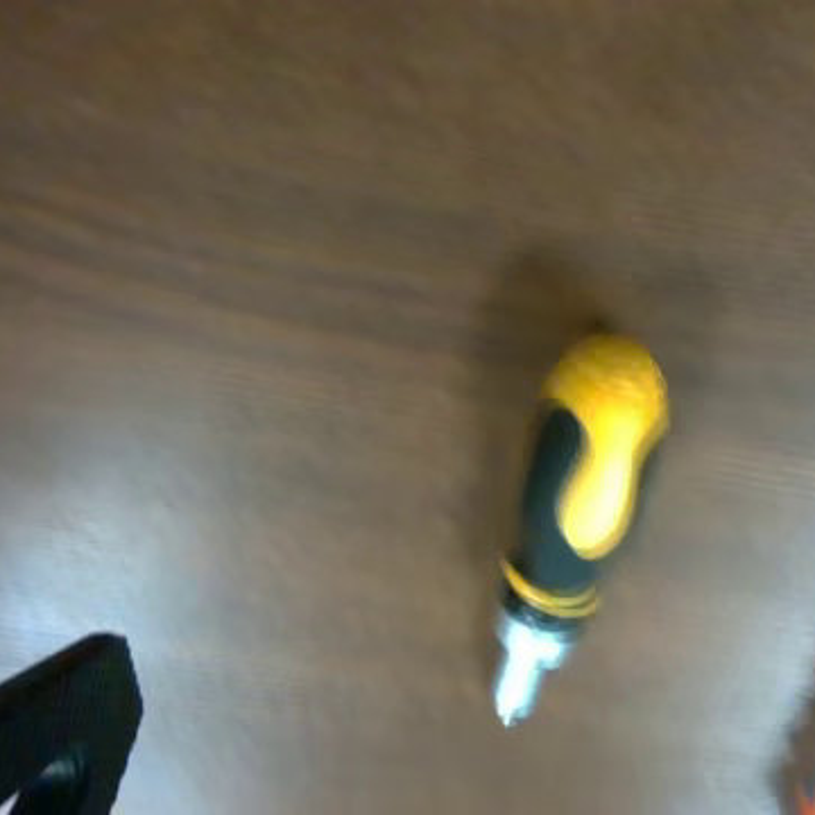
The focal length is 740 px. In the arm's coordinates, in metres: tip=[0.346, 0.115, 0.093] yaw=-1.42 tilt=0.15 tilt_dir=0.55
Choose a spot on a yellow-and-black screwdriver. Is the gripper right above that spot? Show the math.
Yellow-and-black screwdriver: pixel (605, 395)
Where the gripper would land: (509, 414)
Gap right in the picture ~ 0.021 m
Gap up in the picture ~ 0.015 m
Picture right, in the arm's axes = (cos(yaw), sin(yaw)) = (cos(-1.42), sin(-1.42)) = (0.150, -0.989)
Picture up, in the arm's axes = (-sin(yaw), cos(yaw)) = (0.989, 0.150)
Move = gap right * picture right + gap up * picture up = 0.021 * (0.150, -0.989) + 0.015 * (0.989, 0.150) = (0.018, -0.019) m
New position = tip + move = (0.346, 0.115) + (0.018, -0.019) = (0.364, 0.096) m
Distance to move = sqrt(0.018**2 + (-0.019)**2) = 0.026 m
Lined up (within 0.02 m)? 0.026 >= 0.02, so no
